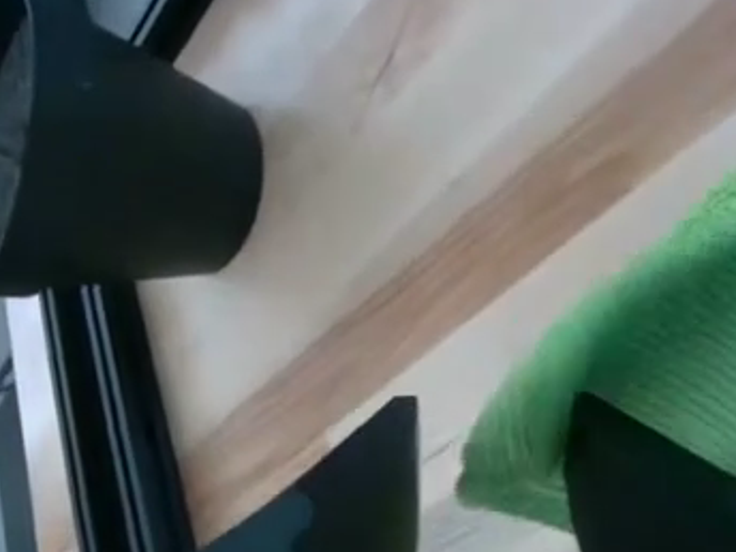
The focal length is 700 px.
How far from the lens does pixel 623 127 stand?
0.187 m

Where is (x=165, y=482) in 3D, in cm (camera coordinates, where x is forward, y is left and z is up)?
(33.6, 9.6, -9.9)

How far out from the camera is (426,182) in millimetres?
239

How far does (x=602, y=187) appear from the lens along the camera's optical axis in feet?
0.622

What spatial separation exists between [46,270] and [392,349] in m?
0.131

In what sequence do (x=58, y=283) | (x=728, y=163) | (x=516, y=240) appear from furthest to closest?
(x=58, y=283)
(x=516, y=240)
(x=728, y=163)

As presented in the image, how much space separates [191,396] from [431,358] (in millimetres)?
154

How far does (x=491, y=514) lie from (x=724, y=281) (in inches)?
4.23

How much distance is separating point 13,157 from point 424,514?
0.204 meters

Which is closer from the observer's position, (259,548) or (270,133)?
(259,548)

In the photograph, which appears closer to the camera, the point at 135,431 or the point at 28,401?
the point at 135,431

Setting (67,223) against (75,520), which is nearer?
(67,223)

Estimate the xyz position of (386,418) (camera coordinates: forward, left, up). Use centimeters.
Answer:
(9.5, -0.3, -2.0)

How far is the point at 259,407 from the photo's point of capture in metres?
0.295

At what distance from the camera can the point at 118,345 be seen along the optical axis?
0.369 m

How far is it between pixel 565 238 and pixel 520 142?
3.5cm

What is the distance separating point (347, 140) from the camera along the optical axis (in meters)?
0.272

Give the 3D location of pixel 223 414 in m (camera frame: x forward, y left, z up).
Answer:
(0.315, 0.064, -0.062)

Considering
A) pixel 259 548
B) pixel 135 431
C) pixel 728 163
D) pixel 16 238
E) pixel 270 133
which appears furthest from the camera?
pixel 135 431

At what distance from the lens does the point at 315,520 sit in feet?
0.215

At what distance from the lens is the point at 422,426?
0.228 m

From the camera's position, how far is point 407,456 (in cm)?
8.5

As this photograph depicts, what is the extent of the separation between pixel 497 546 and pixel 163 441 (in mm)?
200
